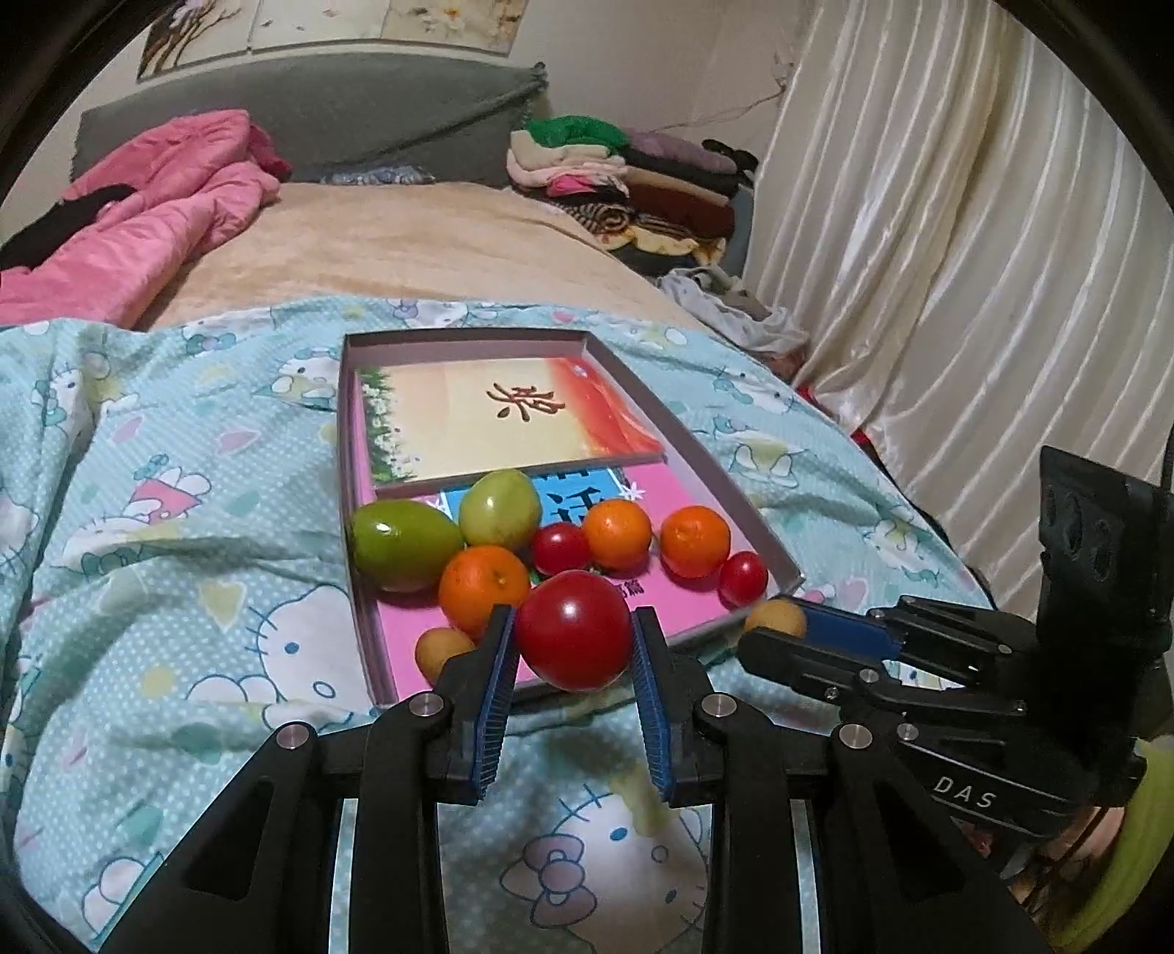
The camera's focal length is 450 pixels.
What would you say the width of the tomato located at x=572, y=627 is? 3.0cm
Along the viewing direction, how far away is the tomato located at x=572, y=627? 10.2cm
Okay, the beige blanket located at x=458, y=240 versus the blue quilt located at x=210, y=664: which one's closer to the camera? the blue quilt
